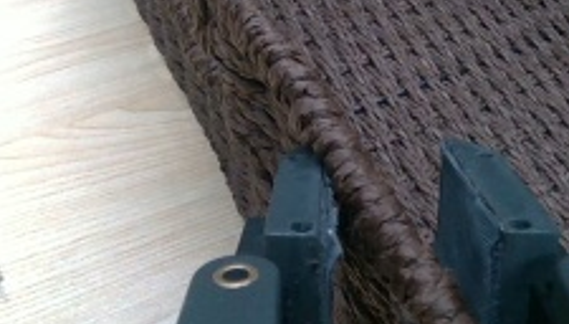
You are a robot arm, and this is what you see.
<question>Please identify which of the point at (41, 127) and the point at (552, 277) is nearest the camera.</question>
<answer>The point at (552, 277)</answer>
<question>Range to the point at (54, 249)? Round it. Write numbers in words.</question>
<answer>Twenty-two centimetres</answer>
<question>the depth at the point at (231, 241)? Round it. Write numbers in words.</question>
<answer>Twenty-two centimetres</answer>
